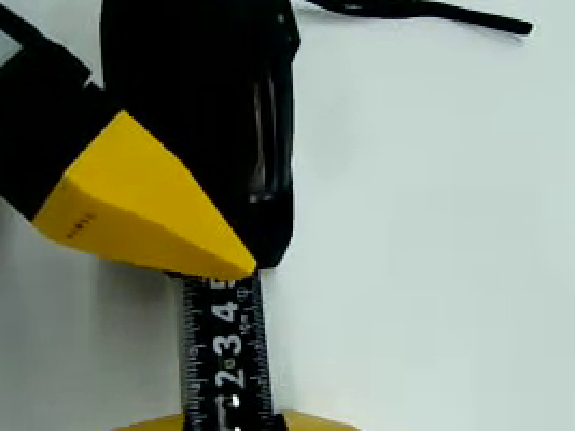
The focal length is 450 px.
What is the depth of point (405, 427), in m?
0.12
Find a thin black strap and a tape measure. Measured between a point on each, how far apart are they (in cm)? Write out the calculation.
Thin black strap: at (373, 7), depth ≈ 19.6 cm
Tape measure: at (225, 369), depth ≈ 11.3 cm
Gap across the image ≈ 15.3 cm
Depth gap = 19.6 − 11.3 = 8.3 cm
Total distance = √(gap across the image² + depth gap²) = √(15.3² + 8.3²) = 17.4 cm
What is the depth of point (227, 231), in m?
0.10
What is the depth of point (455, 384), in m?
0.12
